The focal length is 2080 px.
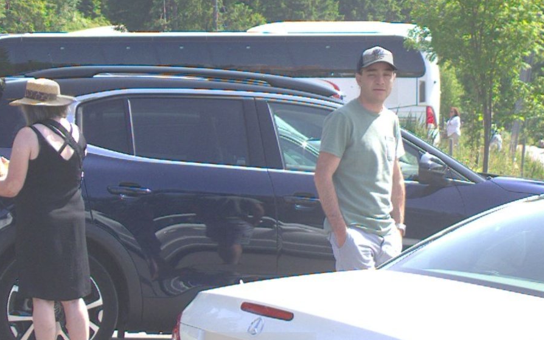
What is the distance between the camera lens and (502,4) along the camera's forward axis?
27.3 metres

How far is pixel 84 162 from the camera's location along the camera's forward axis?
10.5 meters

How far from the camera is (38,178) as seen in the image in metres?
10.5

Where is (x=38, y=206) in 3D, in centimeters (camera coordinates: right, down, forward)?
(-118, 18, 1049)

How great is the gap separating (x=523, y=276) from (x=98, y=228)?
199 inches

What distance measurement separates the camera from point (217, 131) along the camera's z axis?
12.6m

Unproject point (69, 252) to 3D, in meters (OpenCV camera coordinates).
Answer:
(-1.02, 0.41, 10.52)

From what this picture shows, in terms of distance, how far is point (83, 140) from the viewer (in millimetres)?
10435

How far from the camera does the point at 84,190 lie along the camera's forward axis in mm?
10552

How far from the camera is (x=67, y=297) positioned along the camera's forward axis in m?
10.5

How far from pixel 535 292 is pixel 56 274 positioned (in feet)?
16.1

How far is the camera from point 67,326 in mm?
10570

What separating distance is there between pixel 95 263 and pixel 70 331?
436 millimetres

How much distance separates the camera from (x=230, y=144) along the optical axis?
12.4 metres

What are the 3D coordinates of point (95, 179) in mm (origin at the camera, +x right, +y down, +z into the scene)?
(-898, 46, 10612)
